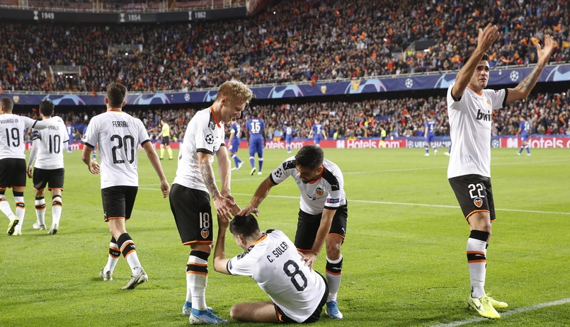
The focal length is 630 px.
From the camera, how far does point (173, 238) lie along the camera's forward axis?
9824 millimetres

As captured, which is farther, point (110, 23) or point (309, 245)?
point (110, 23)

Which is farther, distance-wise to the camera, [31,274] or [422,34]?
[422,34]

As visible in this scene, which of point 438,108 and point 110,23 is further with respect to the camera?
point 110,23

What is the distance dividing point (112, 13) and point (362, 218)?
197 feet

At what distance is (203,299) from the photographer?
5.36 meters

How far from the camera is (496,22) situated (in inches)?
1877

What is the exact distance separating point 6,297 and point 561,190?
13.7 metres

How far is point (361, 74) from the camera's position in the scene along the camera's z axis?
5150cm

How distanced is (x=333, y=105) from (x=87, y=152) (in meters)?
49.1

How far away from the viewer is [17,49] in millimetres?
63625

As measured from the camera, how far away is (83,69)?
212 ft

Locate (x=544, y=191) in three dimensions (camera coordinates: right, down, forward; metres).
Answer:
(6.51, 0.70, 15.73)

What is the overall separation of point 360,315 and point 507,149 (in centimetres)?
3626

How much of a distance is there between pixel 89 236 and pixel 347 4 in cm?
5271

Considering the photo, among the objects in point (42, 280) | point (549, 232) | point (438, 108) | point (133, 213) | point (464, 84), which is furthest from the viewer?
point (438, 108)

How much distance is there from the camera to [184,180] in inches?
220

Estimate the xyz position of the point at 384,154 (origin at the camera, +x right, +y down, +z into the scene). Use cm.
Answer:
(571, -51, 3588)

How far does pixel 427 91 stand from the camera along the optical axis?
164 feet

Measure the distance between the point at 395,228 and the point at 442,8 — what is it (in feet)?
148

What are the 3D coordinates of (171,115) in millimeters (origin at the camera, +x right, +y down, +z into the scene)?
(-11664, -4889, 63909)

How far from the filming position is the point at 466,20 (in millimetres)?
49217

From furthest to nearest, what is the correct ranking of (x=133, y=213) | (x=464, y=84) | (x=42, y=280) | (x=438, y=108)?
(x=438, y=108), (x=133, y=213), (x=42, y=280), (x=464, y=84)
